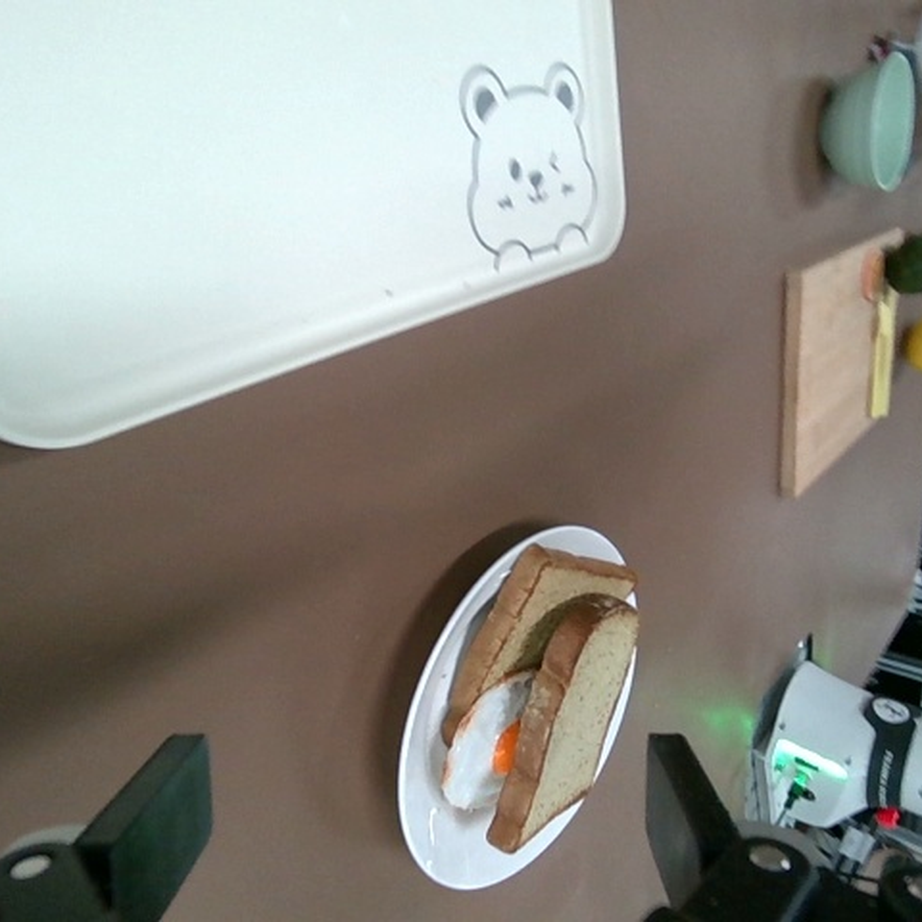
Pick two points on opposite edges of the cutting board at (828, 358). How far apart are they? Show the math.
True size ≈ 25.5 cm
Edges: (810, 484), (845, 251)
Size in pixels = sqrt((845 - 810)^2 + (484 - 251)^2) = 236 px
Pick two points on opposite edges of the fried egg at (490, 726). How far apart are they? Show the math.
True size ≈ 8.5 cm
Edges: (463, 809), (507, 676)
Size in pixels = sqrt((507 - 463)^2 + (809 - 676)^2) = 140 px
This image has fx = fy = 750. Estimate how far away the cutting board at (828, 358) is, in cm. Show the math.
Distance from the camera = focal length * true size / size in pixels = 750 * 25.5 / 236 = 81.0 cm
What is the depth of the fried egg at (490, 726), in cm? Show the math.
Distance from the camera = focal length * true size / size in pixels = 750 * 8.5 / 140 = 45.5 cm
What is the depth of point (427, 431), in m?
0.40
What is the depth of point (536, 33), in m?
0.41
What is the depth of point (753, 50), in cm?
60.3
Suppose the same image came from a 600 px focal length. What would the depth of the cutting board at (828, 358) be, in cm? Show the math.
Distance from the camera = focal length * true size / size in pixels = 600 * 25.5 / 236 = 64.8 cm
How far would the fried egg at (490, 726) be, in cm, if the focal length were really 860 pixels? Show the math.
Distance from the camera = focal length * true size / size in pixels = 860 * 8.5 / 140 = 52.2 cm
